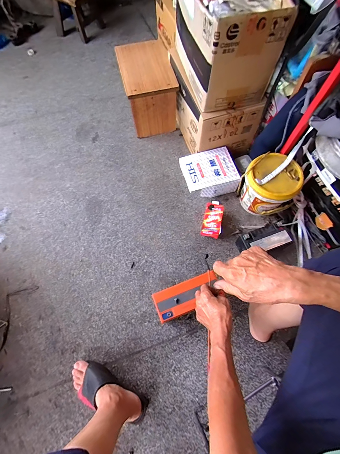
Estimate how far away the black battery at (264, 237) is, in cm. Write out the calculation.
Edges: (238, 249), (288, 232)
Physical size ≈ 18.3 cm
Size in pixels = √((288 - 238)² + (249 - 232)²) = 53 px
Focal length ≈ 220 px
Distance = focal length · physical size / size in pixels = 220 · 18.3 / 53 = 76.0 cm
